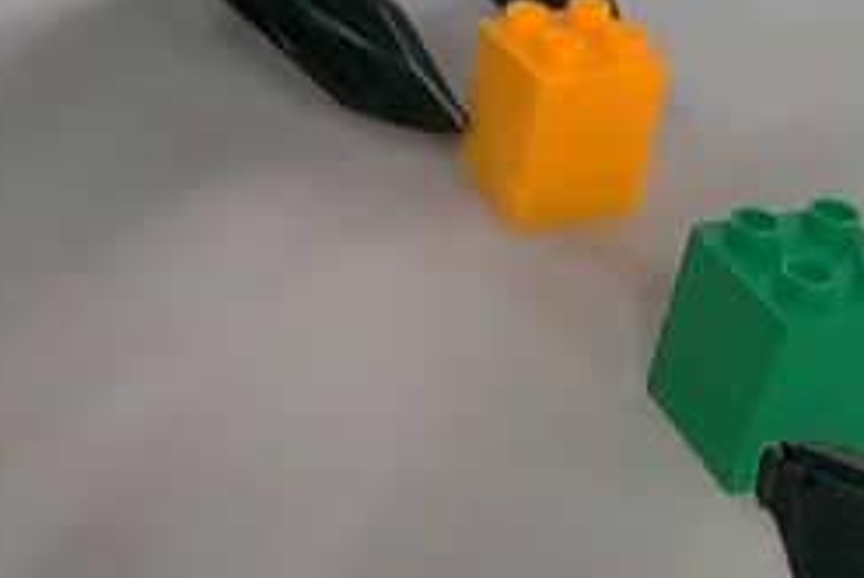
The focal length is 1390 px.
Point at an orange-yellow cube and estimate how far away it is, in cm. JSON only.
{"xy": [571, 85], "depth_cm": 29.2}
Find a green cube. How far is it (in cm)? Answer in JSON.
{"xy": [802, 324], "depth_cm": 22.8}
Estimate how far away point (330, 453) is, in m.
0.254
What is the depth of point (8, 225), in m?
0.310
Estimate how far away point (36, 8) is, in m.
0.396
